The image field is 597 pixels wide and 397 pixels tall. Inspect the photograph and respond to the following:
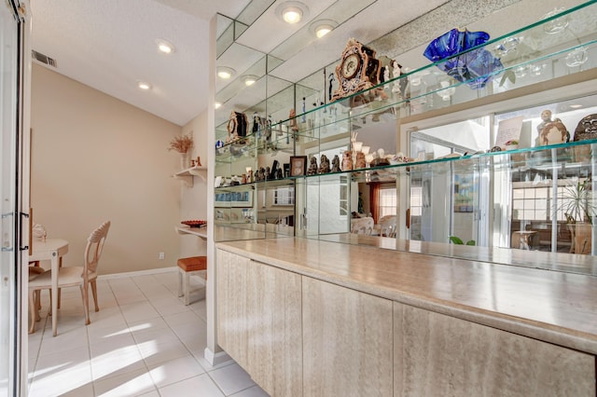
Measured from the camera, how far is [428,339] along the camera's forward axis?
824 mm

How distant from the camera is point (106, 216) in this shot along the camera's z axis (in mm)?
4609

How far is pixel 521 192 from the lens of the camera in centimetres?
117

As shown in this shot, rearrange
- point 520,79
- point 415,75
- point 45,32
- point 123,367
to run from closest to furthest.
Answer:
point 520,79 → point 415,75 → point 123,367 → point 45,32

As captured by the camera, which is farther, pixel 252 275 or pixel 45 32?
pixel 45 32

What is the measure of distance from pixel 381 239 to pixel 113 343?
8.03 feet

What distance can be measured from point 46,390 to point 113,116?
13.1ft

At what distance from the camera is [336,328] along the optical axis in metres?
1.11

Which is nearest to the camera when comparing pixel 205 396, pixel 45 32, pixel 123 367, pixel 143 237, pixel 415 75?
pixel 415 75

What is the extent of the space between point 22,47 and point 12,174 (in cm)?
67

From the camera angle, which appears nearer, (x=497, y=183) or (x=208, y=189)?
(x=497, y=183)

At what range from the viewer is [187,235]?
15.9ft

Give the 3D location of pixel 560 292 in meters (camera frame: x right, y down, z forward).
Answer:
(0.76, 0.27, 0.85)

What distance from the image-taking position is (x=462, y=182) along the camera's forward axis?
1343mm

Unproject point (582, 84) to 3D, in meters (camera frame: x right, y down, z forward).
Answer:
(1.01, -0.41, 1.04)

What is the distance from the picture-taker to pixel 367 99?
1.66 metres

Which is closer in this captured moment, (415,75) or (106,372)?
(415,75)

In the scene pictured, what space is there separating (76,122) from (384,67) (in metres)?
4.73

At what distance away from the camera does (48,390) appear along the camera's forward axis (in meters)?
1.90

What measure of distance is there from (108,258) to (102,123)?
212cm

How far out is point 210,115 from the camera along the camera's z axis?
7.67 feet

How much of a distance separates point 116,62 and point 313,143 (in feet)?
9.61

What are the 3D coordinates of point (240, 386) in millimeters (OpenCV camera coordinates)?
(-382, 1231, 1924)
